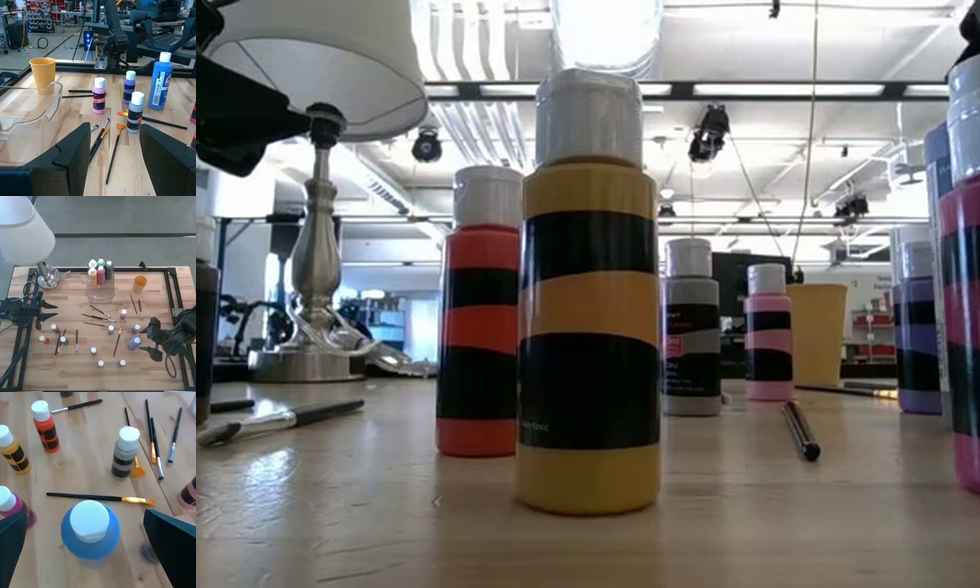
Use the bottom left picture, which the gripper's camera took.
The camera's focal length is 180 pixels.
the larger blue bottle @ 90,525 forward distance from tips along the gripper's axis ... 6 mm
